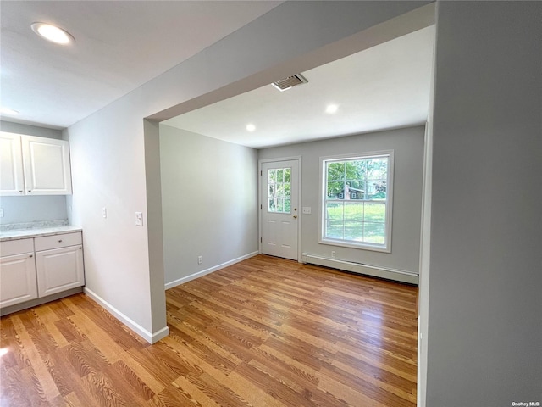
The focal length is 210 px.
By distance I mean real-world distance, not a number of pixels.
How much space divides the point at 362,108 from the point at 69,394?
3502 mm

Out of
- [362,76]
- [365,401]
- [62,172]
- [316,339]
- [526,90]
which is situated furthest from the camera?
[62,172]

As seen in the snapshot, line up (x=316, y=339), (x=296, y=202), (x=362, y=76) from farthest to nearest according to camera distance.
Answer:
(x=296, y=202) → (x=316, y=339) → (x=362, y=76)

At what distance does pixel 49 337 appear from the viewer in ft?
6.73

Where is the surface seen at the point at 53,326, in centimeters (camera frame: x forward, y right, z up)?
(221, -225, -127)

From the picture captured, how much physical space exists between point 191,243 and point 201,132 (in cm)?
176

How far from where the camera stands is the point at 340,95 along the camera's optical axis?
80.2 inches

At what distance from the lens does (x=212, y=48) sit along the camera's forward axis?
135cm

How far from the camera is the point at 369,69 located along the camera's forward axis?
63.3 inches

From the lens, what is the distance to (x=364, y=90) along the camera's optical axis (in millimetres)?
1938

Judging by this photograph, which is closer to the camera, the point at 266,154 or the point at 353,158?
the point at 353,158

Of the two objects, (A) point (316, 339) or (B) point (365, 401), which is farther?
(A) point (316, 339)

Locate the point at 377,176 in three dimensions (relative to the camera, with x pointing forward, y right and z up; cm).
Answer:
(343, 171, 43)

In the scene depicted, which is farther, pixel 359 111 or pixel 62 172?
pixel 62 172

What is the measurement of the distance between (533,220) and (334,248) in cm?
329

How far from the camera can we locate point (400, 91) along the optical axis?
198 centimetres

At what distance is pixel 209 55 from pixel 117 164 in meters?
1.50

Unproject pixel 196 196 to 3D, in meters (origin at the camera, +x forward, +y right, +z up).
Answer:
(3.44, -1.21, 0.12)

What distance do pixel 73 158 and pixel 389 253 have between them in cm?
474

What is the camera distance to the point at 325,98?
212 centimetres

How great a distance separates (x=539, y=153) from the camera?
620 millimetres

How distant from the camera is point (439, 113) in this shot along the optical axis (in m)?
0.73

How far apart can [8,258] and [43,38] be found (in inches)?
97.6
